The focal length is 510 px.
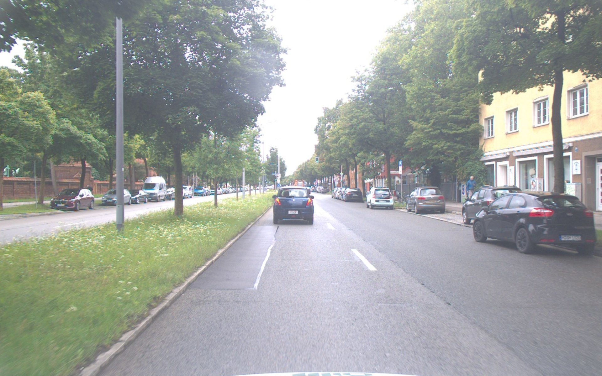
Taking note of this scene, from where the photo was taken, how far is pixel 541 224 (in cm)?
1186

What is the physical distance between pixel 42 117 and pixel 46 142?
7.28ft

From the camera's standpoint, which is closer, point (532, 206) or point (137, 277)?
point (137, 277)

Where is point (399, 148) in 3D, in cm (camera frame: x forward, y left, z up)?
(4476, -831, 303)

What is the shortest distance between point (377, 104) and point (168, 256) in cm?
3639

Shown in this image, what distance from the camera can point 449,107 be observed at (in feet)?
126

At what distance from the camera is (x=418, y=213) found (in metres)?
30.2

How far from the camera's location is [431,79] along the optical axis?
130 ft

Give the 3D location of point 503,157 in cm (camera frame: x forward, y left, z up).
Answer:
(3331, -1300, 170)

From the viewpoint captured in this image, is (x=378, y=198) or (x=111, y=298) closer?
(x=111, y=298)

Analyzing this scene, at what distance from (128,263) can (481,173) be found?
105ft

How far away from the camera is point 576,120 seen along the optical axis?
25.1 metres

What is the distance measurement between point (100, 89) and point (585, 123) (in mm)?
21802

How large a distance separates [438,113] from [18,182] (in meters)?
39.7

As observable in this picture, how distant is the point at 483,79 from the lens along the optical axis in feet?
54.1

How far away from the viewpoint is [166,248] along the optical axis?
8711 millimetres

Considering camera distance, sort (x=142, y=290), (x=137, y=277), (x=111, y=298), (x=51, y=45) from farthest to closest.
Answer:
(x=51, y=45)
(x=137, y=277)
(x=142, y=290)
(x=111, y=298)

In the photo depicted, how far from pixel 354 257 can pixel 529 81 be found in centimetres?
850

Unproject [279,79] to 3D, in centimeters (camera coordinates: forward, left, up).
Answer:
(1640, 85, 327)

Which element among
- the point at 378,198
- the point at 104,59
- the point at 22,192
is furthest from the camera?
the point at 22,192

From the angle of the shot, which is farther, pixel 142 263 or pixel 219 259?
pixel 219 259

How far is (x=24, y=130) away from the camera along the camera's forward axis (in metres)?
29.1

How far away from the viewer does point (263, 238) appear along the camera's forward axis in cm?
1467
